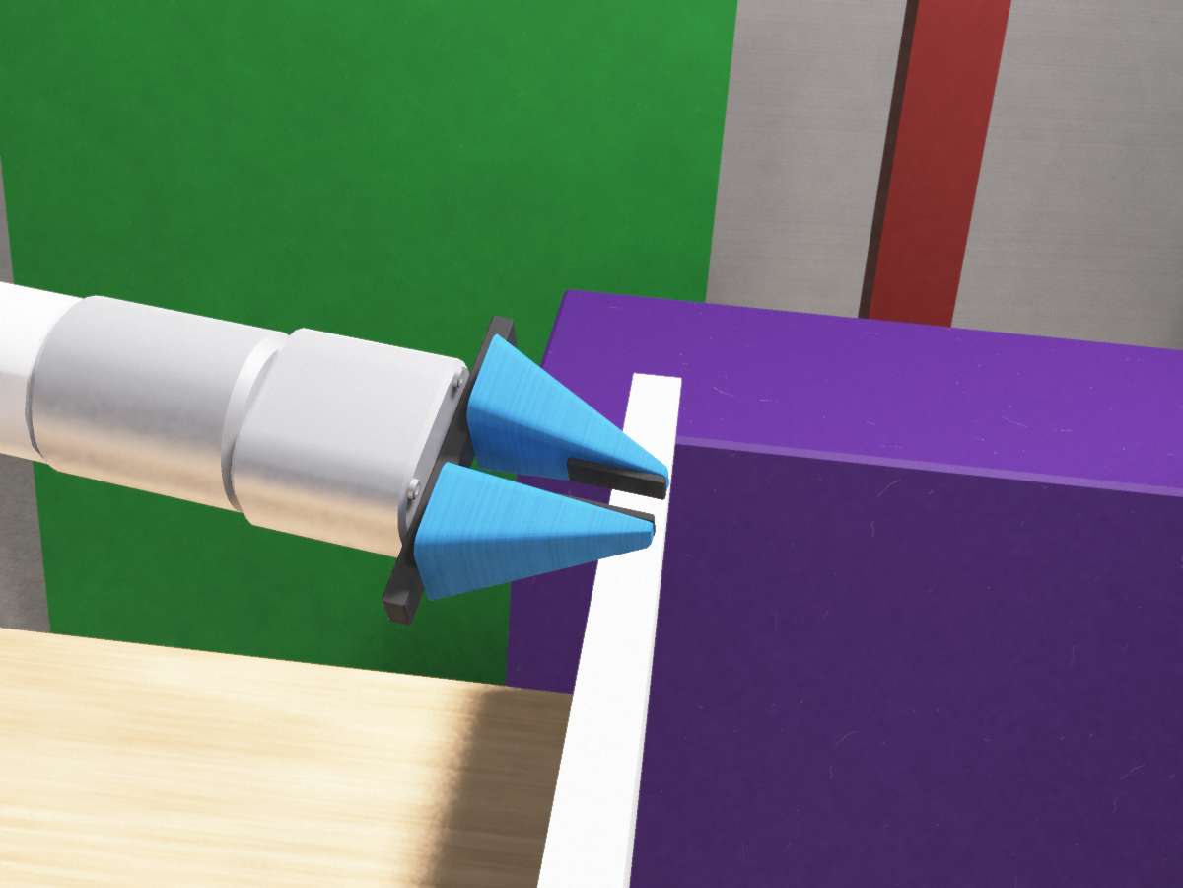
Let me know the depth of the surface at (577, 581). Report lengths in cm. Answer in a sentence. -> That's 105.8 cm.
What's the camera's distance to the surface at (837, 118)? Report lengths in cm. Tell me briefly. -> Roughly 271.2 cm from the viewpoint.
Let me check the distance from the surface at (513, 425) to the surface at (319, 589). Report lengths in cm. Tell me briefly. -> Approximately 122.8 cm.
